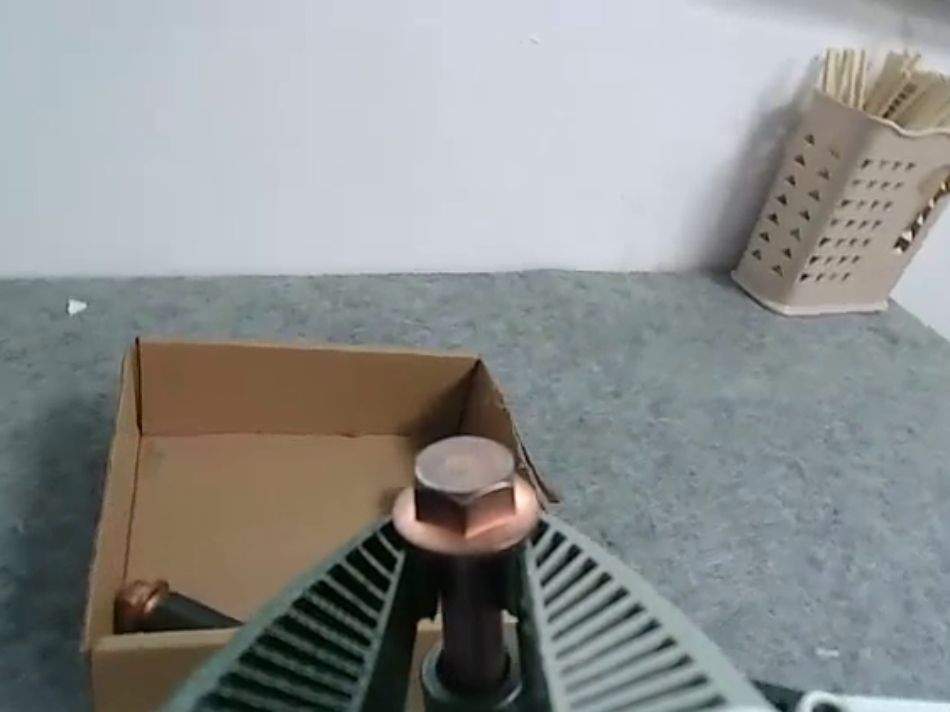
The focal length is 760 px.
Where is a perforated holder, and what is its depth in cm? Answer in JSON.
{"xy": [861, 190], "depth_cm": 54.9}
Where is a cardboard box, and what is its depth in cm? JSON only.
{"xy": [256, 455], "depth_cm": 35.4}
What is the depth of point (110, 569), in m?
0.256
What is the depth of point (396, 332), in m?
0.479
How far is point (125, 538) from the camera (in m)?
0.292
